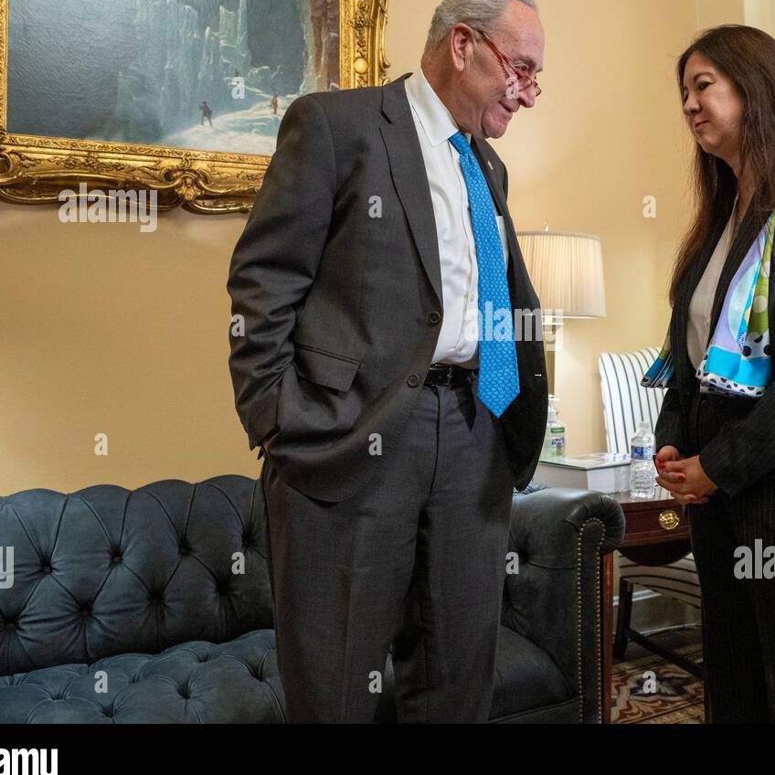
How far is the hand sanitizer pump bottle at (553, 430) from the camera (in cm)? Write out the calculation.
Endpoints: (556, 396), (548, 459)
True size ~ 23.5 cm
Size in the image = sqrt((556 - 548)**2 + (459 - 396)**2) = 64 px
Focal length ~ 860 px
Depth = focal length * true size / size in the image = 860 * 23.5 / 64 = 315.8 cm
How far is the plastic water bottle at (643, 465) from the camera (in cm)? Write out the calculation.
Endpoints: (643, 421), (643, 498)
True size ~ 26.7 cm
Size in the image = 498 - 421 = 77 px
Depth = focal length * true size / size in the image = 860 * 26.7 / 77 = 298.2 cm
